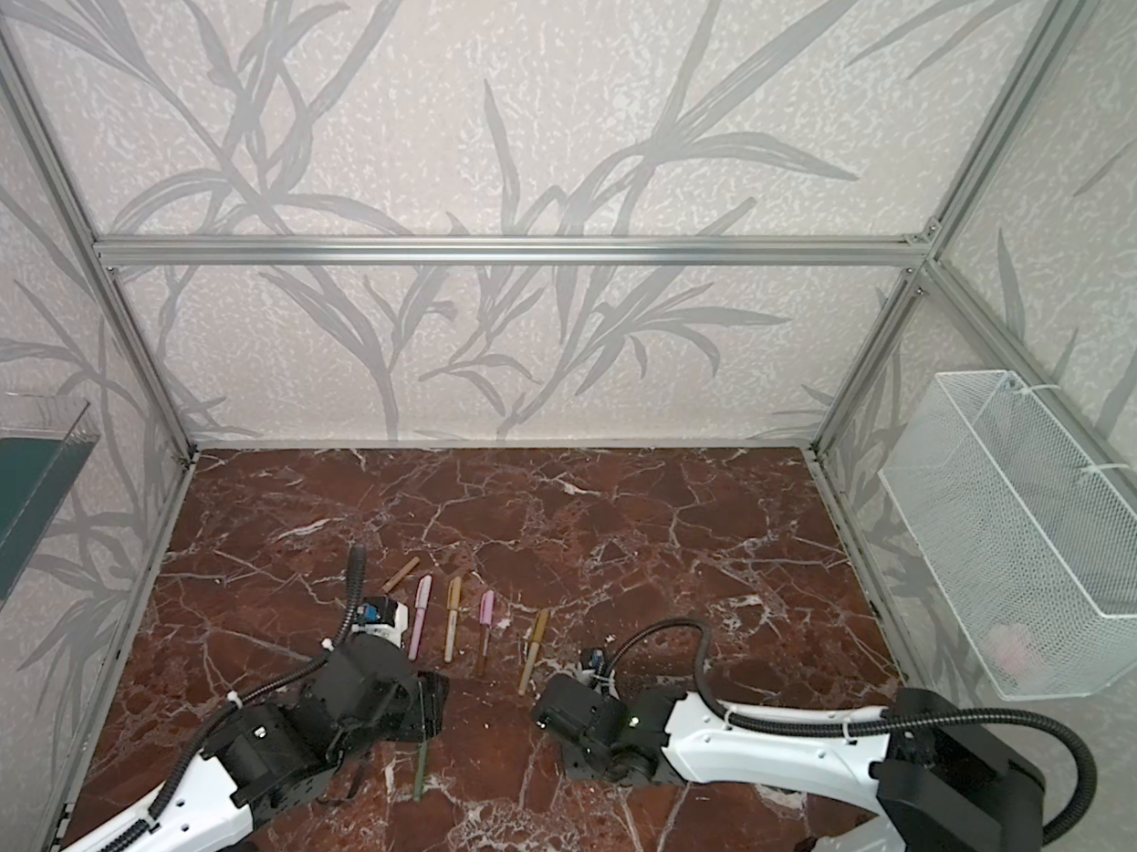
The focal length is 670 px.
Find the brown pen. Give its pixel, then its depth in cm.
(410, 566), 106.8 cm
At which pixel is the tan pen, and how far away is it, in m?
(455, 585), 1.038 m
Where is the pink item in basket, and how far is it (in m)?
(1006, 647), 0.748 m
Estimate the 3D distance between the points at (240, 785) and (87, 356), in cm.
75.5
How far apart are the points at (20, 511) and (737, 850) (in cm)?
88.0
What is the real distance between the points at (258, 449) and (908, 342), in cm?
110.5
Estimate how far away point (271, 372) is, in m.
1.159
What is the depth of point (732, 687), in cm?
94.8
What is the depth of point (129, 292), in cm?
102.0
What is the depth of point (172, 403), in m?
1.186
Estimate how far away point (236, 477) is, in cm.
119.4
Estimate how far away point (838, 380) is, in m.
1.177
